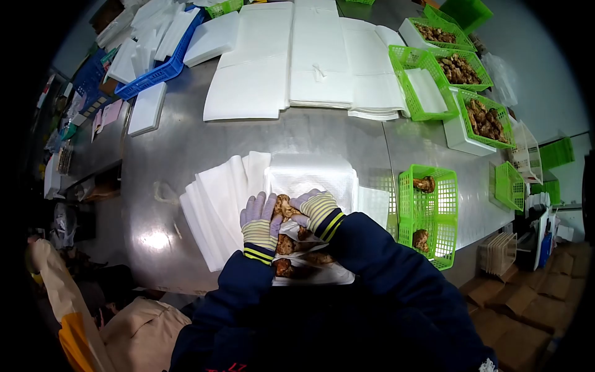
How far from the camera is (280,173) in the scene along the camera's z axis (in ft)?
1.483

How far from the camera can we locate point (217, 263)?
494 mm

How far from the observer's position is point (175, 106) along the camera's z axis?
1.804 feet

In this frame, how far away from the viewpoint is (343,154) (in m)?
0.581

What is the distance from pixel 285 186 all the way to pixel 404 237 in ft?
1.345

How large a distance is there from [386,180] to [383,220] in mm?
134

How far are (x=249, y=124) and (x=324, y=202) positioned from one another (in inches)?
14.75

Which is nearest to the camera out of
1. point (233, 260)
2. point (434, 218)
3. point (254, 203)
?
point (233, 260)

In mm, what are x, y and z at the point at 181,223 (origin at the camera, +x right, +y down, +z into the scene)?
(-423, 83, 525)

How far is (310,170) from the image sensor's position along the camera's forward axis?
452 mm

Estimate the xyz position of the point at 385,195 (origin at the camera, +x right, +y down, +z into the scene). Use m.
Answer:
(0.248, -0.009, 0.583)

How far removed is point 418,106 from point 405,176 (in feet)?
0.879

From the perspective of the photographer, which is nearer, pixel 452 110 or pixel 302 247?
pixel 302 247

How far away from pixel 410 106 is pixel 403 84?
95 mm

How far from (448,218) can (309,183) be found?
1.672ft

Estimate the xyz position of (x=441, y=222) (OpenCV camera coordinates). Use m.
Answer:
(0.487, 0.087, 0.573)

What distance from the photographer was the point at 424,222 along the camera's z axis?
1.943 ft

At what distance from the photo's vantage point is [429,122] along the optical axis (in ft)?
2.043

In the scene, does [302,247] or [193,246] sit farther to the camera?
[193,246]

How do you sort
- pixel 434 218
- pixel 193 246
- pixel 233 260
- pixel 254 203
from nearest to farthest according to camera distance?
pixel 233 260, pixel 254 203, pixel 193 246, pixel 434 218

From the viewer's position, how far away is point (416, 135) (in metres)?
0.615

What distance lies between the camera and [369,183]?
0.588 m

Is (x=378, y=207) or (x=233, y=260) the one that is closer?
(x=233, y=260)
